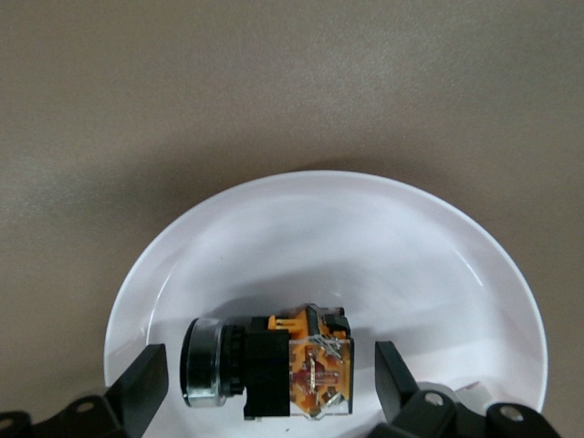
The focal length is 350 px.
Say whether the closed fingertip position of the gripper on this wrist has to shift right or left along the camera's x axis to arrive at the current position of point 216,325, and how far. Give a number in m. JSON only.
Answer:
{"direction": "left", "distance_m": 0.022}

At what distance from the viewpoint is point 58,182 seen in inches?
6.04

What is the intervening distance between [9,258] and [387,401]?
0.577 feet

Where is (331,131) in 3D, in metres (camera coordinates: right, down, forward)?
(0.016, -0.037, 0.146)

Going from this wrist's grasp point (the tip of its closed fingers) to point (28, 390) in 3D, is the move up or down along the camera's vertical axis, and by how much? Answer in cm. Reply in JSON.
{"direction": "down", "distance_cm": 2.6}

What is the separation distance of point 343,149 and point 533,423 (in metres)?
0.11

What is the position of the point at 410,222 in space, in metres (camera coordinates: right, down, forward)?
(0.049, 0.001, 0.149)

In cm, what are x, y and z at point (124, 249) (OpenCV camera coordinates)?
(-7.7, 1.3, 16.0)

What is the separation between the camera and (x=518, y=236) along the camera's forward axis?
0.508 ft

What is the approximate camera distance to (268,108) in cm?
14.5

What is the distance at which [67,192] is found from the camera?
15.4 cm

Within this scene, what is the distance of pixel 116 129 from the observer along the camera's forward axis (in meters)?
0.15

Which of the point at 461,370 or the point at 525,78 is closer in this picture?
the point at 525,78

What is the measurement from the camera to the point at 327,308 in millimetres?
161

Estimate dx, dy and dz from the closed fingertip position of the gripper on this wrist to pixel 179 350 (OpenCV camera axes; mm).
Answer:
(-44, 2, 3)

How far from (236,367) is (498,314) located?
0.12 meters

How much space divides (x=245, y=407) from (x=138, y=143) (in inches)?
4.66

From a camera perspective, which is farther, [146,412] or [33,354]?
[33,354]

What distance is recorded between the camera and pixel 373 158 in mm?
149

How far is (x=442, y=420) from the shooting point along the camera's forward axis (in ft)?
0.31

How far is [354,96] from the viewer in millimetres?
143

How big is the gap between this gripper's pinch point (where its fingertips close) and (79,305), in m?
0.09

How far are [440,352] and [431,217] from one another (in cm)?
6.7

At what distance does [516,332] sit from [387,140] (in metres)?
0.10

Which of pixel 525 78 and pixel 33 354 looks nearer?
pixel 525 78
